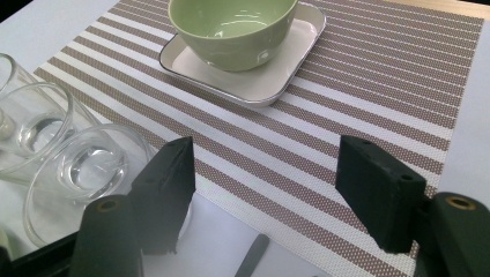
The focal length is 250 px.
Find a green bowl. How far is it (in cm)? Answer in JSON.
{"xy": [218, 38], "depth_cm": 20.1}
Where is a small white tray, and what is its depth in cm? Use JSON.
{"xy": [254, 87], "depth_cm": 25.5}
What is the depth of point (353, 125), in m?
0.22
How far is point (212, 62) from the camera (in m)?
0.24
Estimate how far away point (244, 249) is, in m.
0.18
